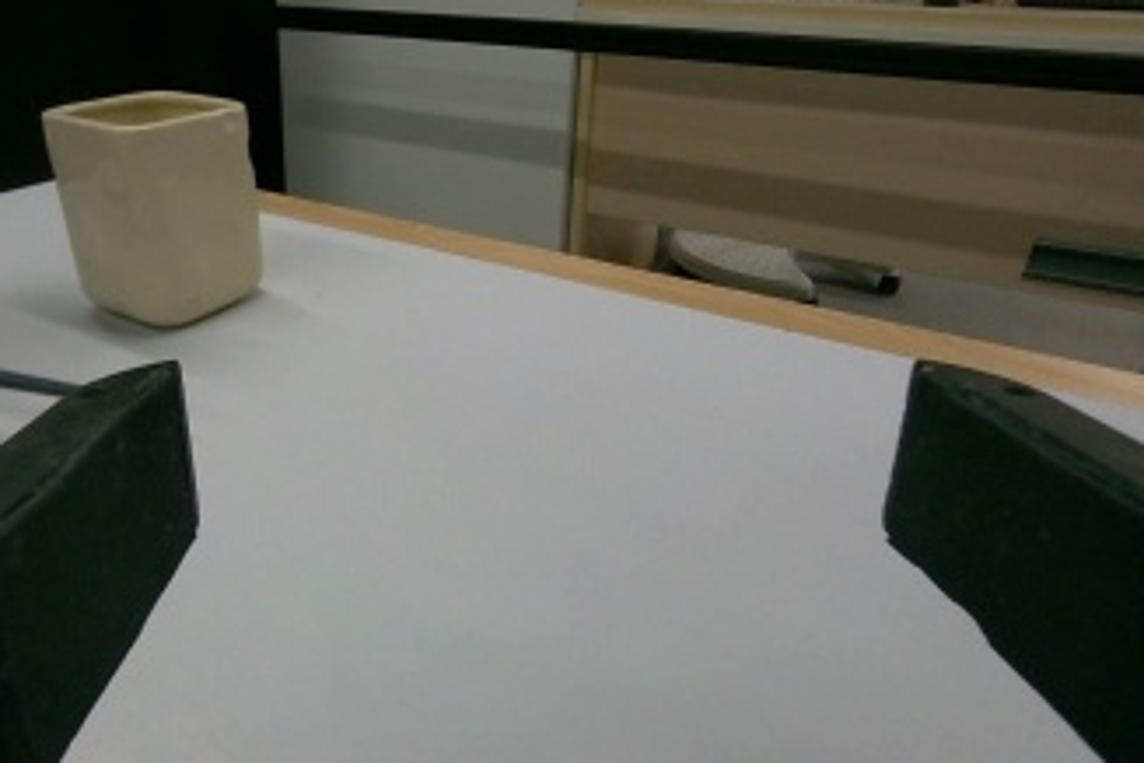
> Check whether the width of the cup is under 0.2m.
Yep.
